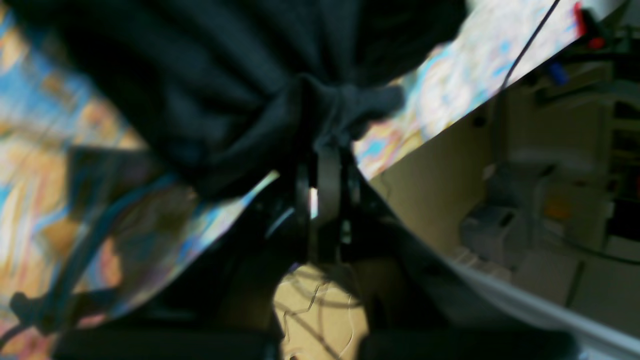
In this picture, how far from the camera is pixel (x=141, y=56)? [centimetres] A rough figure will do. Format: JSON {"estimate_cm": 11}
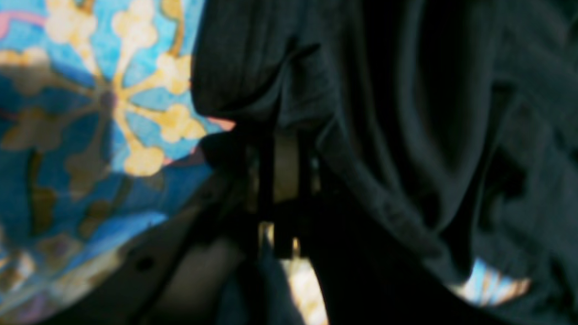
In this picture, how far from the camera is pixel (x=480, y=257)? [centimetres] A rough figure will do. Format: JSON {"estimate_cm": 17}
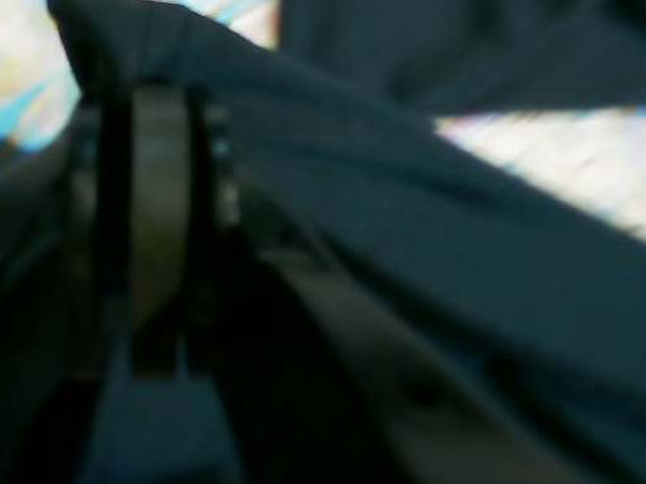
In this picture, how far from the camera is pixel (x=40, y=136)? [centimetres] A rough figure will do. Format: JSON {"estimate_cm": 19}
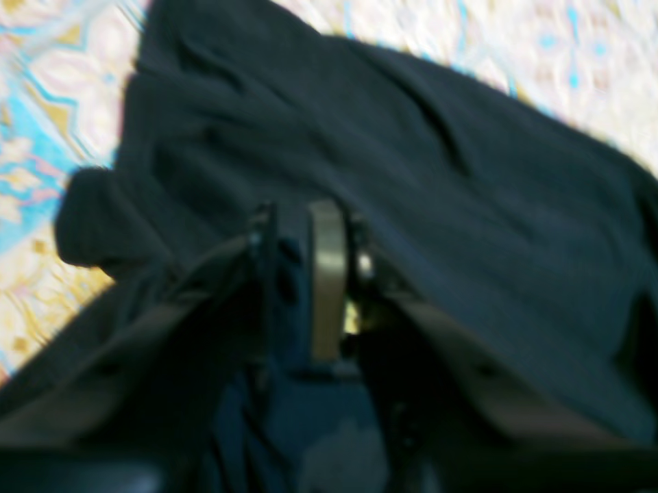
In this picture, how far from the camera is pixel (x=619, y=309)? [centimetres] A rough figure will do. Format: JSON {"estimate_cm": 25}
